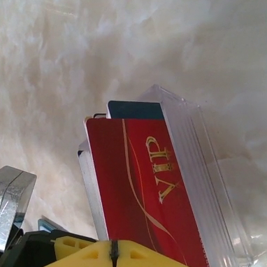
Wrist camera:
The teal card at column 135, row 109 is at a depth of 0.136 m.
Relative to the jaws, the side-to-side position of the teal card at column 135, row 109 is 0.010 m to the right.
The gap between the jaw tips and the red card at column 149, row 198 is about 0.035 m.
